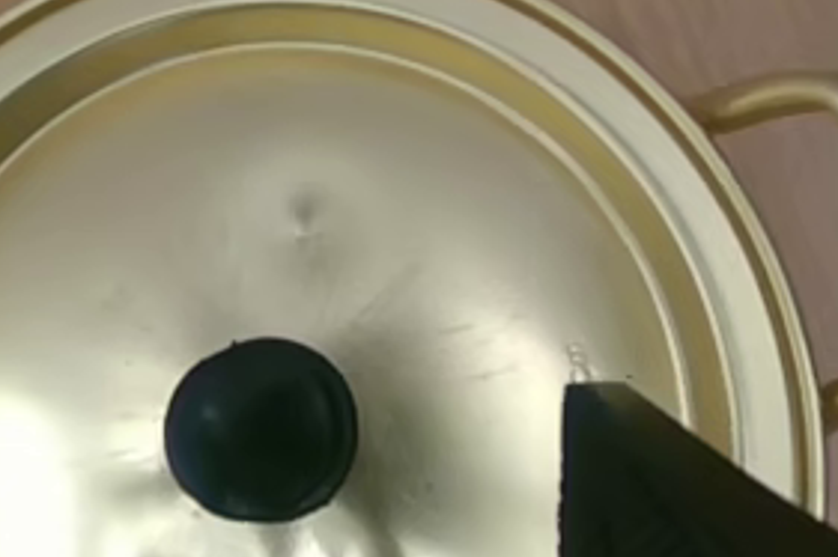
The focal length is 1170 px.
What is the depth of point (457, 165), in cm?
19.4
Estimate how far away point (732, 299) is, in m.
0.185
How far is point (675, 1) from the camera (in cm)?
26.7
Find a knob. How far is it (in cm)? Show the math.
Position in the image: (257, 430)
Edges: (262, 338), (262, 522)
Size in pixels = 522 - 338 = 184 px
True size: about 2.5 cm
Depth = focal length * true size / size in pixels = 1170 * 2.5 / 184 = 15.9 cm
